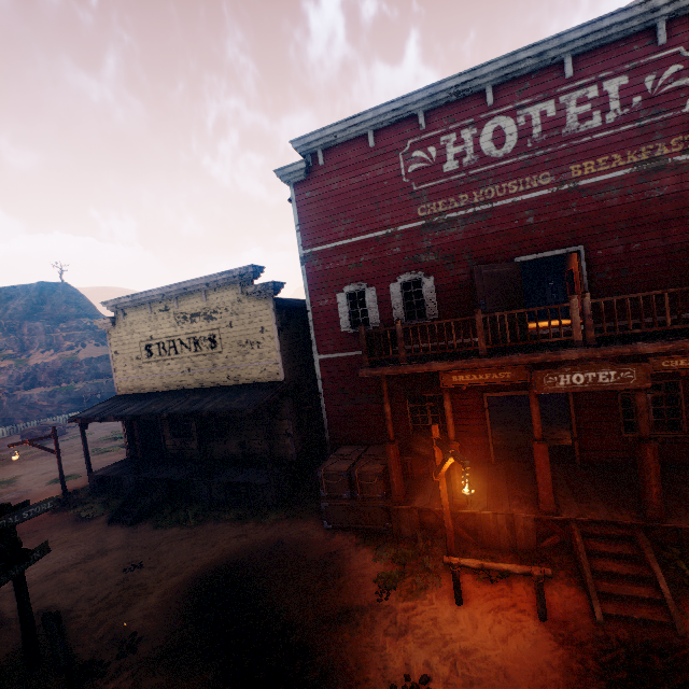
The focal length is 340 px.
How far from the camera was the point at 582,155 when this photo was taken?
31.2ft

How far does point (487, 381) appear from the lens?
795 centimetres

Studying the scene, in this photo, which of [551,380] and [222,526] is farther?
[222,526]

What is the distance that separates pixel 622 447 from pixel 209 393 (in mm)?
14221

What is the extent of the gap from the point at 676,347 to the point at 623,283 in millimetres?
3566

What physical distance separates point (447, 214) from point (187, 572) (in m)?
12.9

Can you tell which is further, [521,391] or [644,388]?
[521,391]

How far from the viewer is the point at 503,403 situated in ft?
58.9

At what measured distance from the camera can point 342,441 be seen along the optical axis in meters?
13.1

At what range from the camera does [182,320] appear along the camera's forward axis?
50.7 ft

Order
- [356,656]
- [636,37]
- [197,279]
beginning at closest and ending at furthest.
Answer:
[356,656] → [636,37] → [197,279]

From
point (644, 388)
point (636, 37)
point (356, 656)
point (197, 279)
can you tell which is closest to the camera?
point (356, 656)

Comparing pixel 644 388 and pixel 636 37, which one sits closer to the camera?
pixel 644 388

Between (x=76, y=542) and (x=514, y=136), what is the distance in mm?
19206

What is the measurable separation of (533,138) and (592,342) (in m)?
6.51

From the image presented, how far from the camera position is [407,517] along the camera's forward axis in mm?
9391

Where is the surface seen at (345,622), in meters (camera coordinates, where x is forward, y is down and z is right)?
(7.04, 5.69, 0.01)

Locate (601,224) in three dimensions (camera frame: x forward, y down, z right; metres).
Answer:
(9.48, -3.30, 7.07)

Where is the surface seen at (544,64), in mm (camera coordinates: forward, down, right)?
(9562, -7784, 5543)

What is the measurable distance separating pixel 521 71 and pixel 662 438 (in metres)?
11.0

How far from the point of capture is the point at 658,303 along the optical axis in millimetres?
9172

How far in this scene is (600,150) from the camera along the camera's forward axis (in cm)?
936

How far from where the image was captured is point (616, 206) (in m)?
9.34
